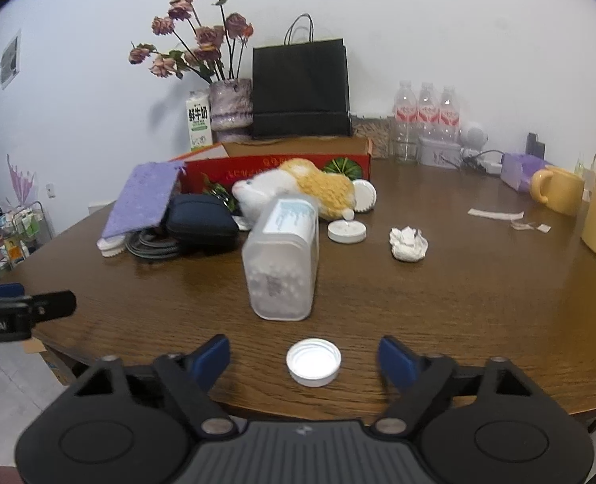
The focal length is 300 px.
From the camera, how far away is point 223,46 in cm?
72.0

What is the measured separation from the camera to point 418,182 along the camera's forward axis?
52.5 centimetres

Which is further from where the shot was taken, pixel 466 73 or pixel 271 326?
pixel 466 73

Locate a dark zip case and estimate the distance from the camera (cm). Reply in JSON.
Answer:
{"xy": [202, 221], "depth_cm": 27.9}

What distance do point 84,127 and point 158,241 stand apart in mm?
1221

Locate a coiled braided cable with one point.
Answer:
(154, 247)

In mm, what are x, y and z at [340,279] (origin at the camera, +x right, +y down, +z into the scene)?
(35, 31, 242)

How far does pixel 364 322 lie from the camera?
0.636ft

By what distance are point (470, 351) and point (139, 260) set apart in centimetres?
32.5

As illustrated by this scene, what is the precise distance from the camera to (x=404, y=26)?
0.638 meters

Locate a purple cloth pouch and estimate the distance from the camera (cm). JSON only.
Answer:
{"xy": [144, 199], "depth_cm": 35.3}

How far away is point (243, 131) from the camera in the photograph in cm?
80.7

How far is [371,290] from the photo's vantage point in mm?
225

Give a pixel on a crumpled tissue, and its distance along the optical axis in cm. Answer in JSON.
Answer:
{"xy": [408, 244], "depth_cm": 25.8}

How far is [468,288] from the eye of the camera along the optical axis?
0.217 meters

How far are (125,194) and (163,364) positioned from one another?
1.211 ft

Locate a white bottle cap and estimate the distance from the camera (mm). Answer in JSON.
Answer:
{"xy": [314, 362], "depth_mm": 153}

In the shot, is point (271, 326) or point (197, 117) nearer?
point (271, 326)

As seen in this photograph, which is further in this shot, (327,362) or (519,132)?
(519,132)

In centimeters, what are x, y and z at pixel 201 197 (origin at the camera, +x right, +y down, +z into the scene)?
(-11.8, -5.5, 34.6)

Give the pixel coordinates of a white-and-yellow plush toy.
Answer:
(301,187)

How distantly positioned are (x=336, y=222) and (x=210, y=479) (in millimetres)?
299

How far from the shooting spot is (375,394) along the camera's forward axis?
0.456ft
